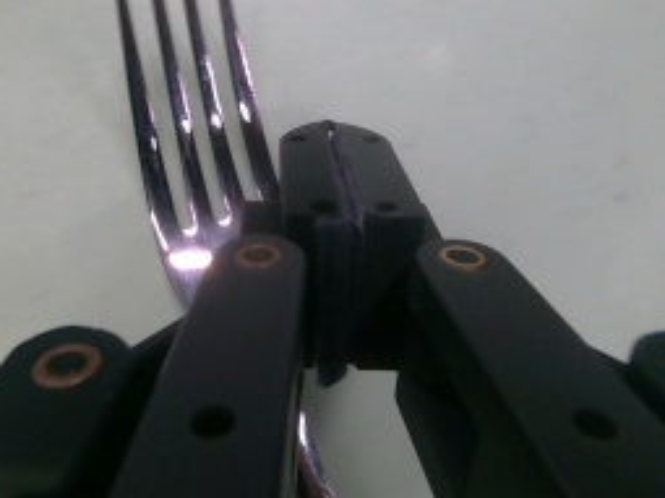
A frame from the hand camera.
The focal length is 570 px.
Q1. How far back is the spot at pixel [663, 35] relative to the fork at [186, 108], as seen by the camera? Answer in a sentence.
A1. The camera's distance to the spot at pixel [663, 35] is greater than its distance to the fork at [186, 108] by 3.3 cm.

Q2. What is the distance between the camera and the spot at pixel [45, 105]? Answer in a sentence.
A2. The camera sees the spot at pixel [45, 105] at a depth of 9.6 cm.

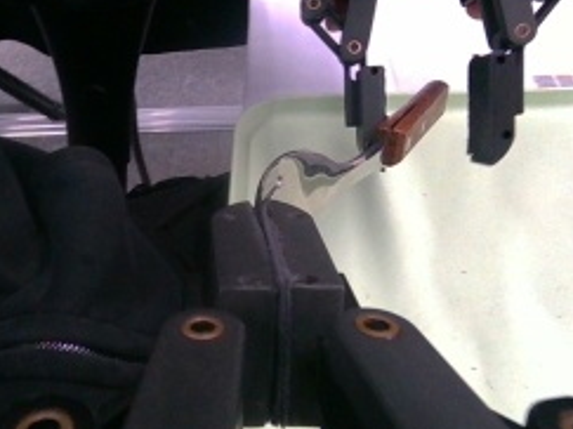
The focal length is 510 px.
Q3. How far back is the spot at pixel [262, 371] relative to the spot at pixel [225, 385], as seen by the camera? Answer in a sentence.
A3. The camera's distance to the spot at pixel [262, 371] is greater than its distance to the spot at pixel [225, 385] by 2.2 cm.

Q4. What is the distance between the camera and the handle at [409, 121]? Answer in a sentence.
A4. The camera sees the handle at [409, 121] at a depth of 20.0 cm.

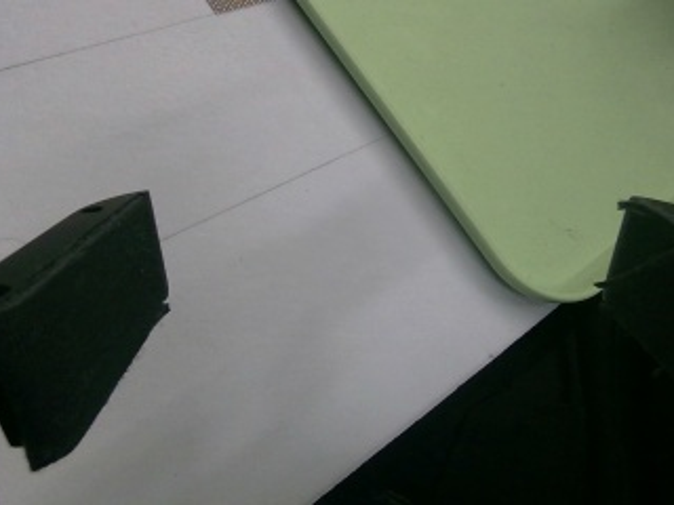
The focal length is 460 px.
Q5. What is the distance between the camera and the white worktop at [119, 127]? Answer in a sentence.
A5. The camera sees the white worktop at [119, 127] at a depth of 18.2 cm.

